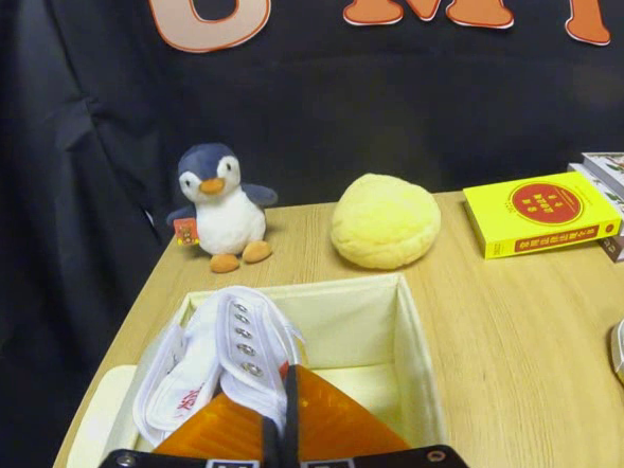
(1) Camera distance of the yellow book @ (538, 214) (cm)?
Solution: 51.0
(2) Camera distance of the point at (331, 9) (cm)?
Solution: 54.9
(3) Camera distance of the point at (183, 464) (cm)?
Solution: 6.3
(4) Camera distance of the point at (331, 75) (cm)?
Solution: 65.1
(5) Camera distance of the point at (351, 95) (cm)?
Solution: 67.4
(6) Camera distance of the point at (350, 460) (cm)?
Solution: 6.9
